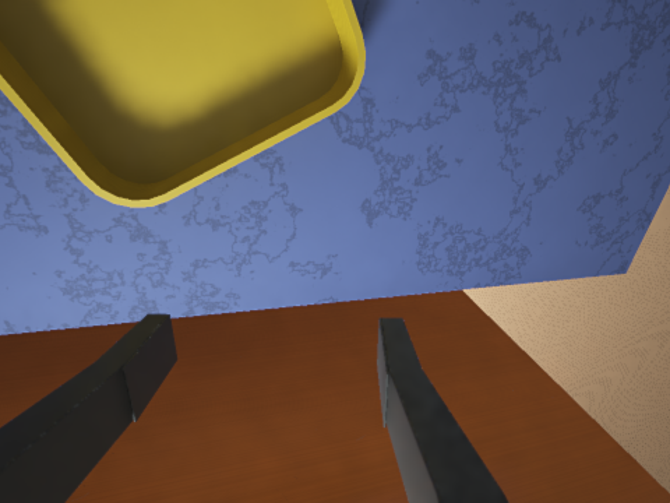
<question>Could you work out the distance between the spot at [641, 130] and the tray @ [162, 80]? Report lengths in centimeters. Don't use digits.</question>
<answer>Fifty-one centimetres.</answer>
<question>Give me the range from the camera to the spot at [205, 312]. Report lengths in centimeters. Don't use digits.</question>
<answer>Forty centimetres.</answer>
<question>From the camera's point of view, is the tray @ [162, 80] or the spot at [557, 338] farther away?</question>
<answer>The spot at [557, 338].</answer>
<question>Compute the depth of the spot at [346, 457] in camera coordinates. Report lengths in centimeters. Don't use digits.</question>
<answer>Fifty-five centimetres.</answer>
